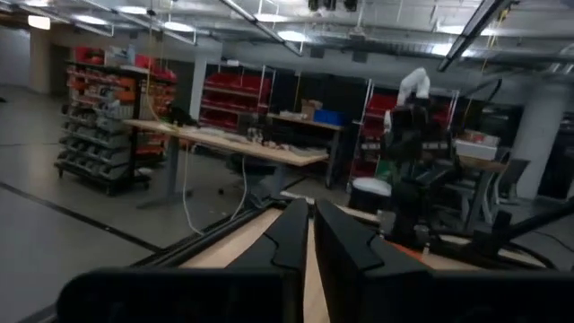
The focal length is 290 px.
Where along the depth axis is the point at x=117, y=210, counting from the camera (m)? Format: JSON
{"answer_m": 2.74}

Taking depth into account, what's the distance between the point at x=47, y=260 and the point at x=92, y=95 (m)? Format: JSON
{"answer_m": 2.00}

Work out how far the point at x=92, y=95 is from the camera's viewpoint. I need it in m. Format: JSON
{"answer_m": 3.20}

